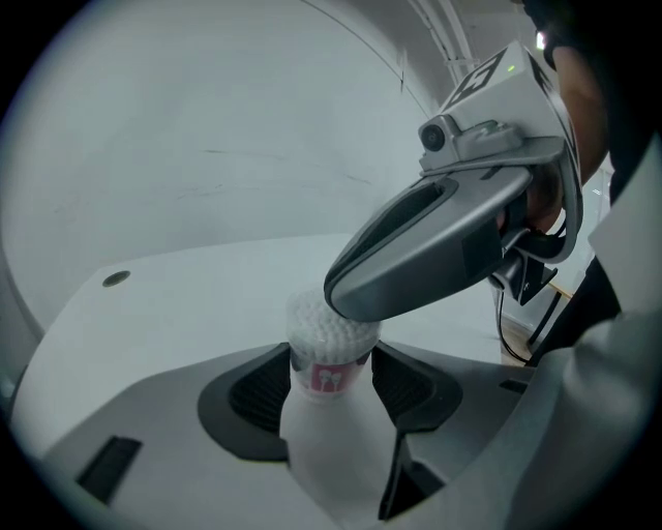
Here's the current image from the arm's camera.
Compare the depth of point (211, 167) and the cotton swab container located at (329, 356); which is closer to the camera?
1) point (211, 167) 2) the cotton swab container located at (329, 356)
-> 2
What's the depth of point (374, 151) in this frame?
1) 434 mm 2) 917 mm 3) 205 mm 4) 97 mm
-> 2
depth check: point (357, 131) beyond point (350, 332)?
1) Yes 2) No
-> 1
Compute the depth of point (214, 167) in camera coordinates.
1) 696 mm 2) 438 mm 3) 1751 mm 4) 1104 mm
-> 2
Is point (277, 357) more remote from the camera than point (196, 203)?
1) Yes 2) No
-> 2
